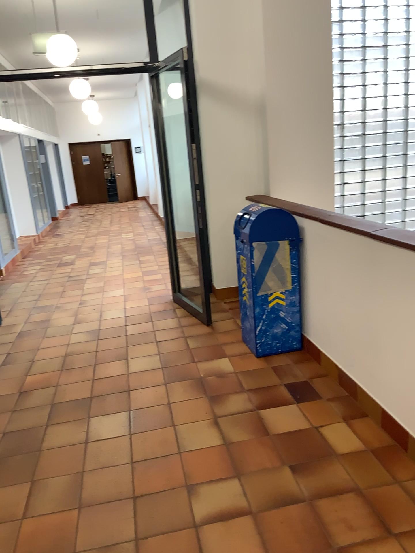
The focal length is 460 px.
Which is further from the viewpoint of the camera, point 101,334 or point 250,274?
point 101,334

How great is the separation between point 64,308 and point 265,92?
2.96 meters

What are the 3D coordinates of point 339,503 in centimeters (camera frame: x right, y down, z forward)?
(57, 99, 196)

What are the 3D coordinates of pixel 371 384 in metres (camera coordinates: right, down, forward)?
(0.93, 0.64, 2.58)

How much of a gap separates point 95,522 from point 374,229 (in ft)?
6.36

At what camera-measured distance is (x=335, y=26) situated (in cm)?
415

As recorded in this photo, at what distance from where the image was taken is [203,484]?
2146 mm

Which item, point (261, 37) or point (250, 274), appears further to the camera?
point (261, 37)

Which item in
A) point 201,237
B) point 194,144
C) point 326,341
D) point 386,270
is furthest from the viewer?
point 201,237

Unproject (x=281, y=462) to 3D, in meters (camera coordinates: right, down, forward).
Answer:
(0.36, 0.94, 2.25)

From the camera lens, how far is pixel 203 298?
4.58 metres

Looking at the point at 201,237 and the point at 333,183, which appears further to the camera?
the point at 333,183

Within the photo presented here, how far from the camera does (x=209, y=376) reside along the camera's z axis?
318 centimetres

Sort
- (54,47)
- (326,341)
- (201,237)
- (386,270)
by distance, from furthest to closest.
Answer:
(54,47) > (201,237) > (326,341) > (386,270)

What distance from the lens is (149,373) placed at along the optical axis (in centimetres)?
328

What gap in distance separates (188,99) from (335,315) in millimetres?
2044

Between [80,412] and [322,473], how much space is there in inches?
58.9

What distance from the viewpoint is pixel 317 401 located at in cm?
275

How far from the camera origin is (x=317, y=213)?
306cm

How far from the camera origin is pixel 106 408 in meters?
2.87

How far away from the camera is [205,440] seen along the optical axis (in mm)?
2471

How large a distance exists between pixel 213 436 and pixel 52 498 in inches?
33.8

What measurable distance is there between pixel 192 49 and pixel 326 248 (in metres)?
2.28
